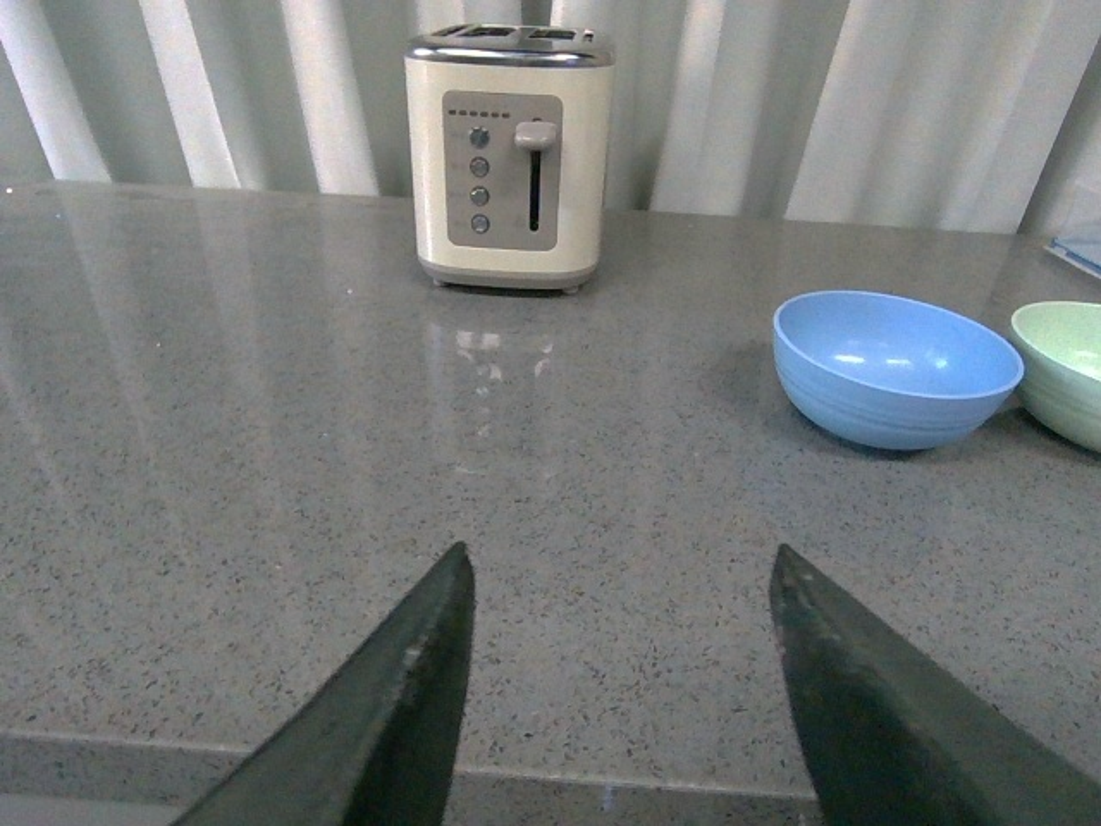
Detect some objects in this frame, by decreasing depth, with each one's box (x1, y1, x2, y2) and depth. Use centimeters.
- cream toaster: [404, 24, 614, 289]; 48.4 cm
- light green bowl: [1010, 301, 1101, 451]; 45.0 cm
- blue bowl: [774, 291, 1024, 451]; 43.9 cm

